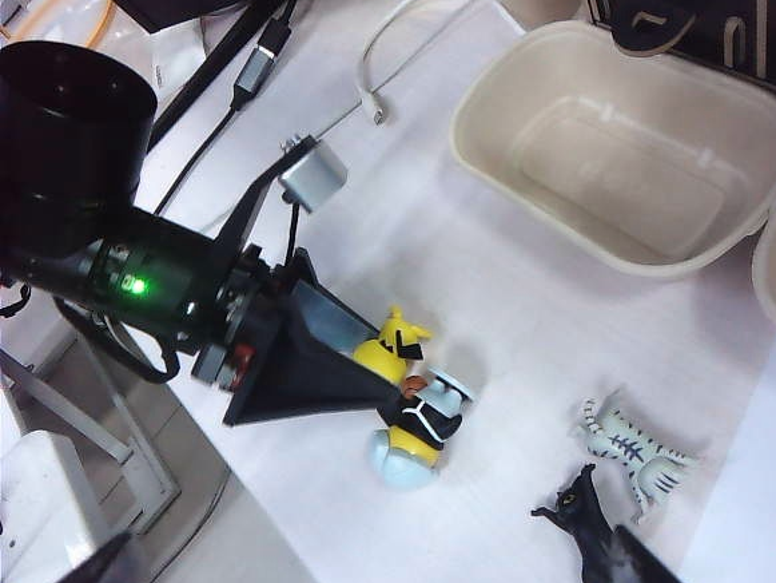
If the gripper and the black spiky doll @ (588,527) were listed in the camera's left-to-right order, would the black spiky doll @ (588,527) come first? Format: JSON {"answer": "no"}
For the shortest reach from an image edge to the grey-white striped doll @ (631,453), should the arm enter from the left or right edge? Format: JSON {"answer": "right"}
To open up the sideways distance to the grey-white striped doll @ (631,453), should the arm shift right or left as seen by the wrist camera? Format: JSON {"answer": "left"}
